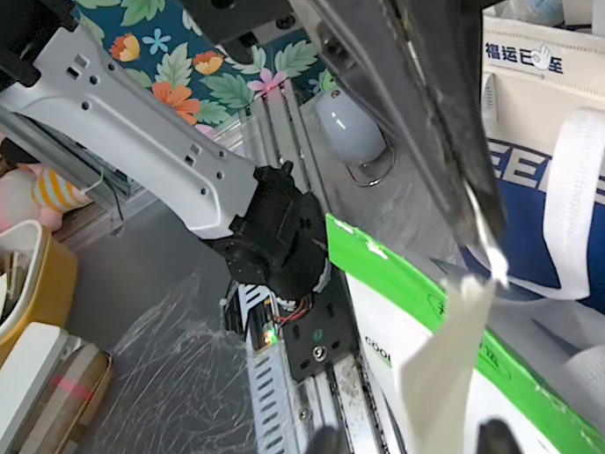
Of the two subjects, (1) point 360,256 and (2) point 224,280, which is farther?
(2) point 224,280

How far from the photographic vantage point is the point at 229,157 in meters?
0.541

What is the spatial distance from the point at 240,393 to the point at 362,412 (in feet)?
0.461

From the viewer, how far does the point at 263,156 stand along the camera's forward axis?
78.6 cm

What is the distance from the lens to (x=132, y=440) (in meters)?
0.688

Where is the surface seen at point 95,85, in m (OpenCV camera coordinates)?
(-0.150, -0.101, 0.455)

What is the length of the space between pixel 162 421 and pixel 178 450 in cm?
4.2

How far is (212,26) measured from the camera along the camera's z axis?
155 millimetres

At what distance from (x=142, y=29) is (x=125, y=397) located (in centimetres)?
40.0

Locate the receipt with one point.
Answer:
(443, 399)

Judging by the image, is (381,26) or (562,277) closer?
(381,26)

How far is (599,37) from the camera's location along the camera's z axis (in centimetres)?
26.6

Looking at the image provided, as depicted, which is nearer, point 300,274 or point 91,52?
point 91,52

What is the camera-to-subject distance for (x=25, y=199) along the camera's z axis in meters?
0.942

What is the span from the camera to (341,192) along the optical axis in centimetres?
69.3

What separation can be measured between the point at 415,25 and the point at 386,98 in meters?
0.014

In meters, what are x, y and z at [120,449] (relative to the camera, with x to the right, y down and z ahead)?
(-0.177, 0.203, 0.688)

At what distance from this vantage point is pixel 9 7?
400 millimetres
